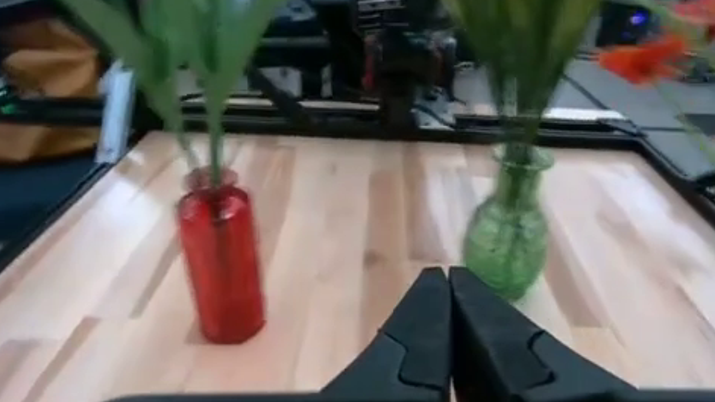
1. quick check: pixel <589, 116> or the green vase near <506, 237> closer to cam? Reply in plain English.
In the depth comparison of pixel <589, 116> and the green vase near <506, 237>, the closer one is the green vase near <506, 237>.
2. how far away is pixel <700, 185> from the camera in this shot
Reply in plain English.
From where the picture was taken, pixel <700, 185> is about 23.2 inches away.
3. the depth at pixel <586, 170>? Reply in plain English.
Pixel <586, 170> lies at roughly 26.0 inches from the camera.
